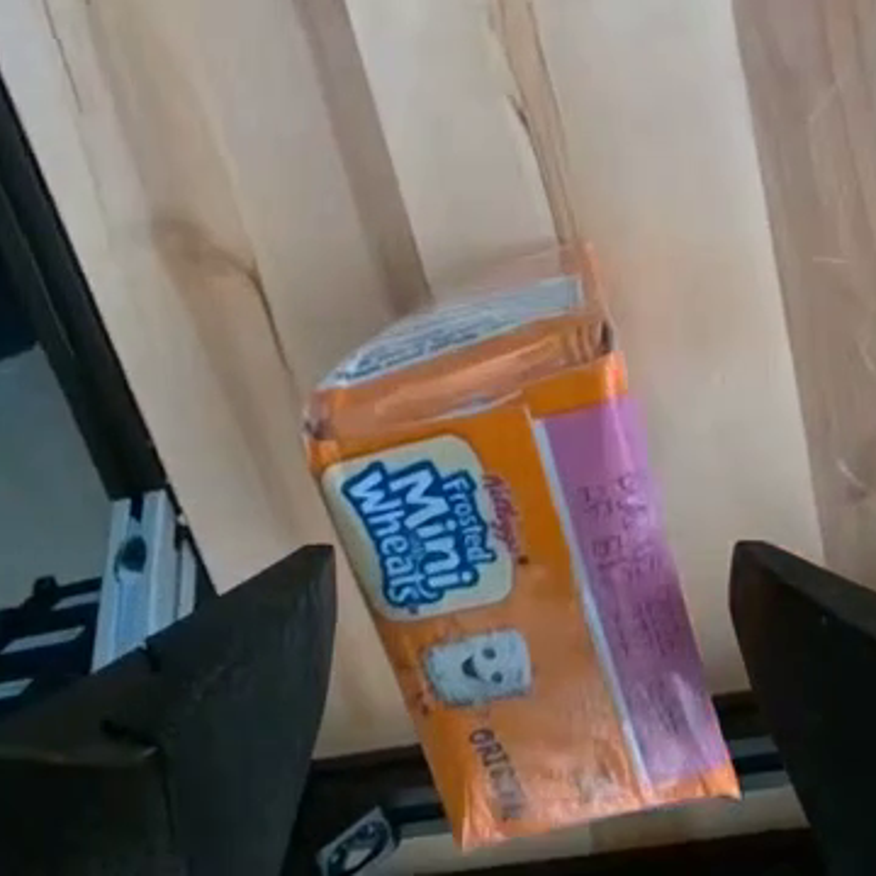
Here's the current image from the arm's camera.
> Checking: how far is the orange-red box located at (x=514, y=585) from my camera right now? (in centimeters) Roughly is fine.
Approx. 10 centimetres.
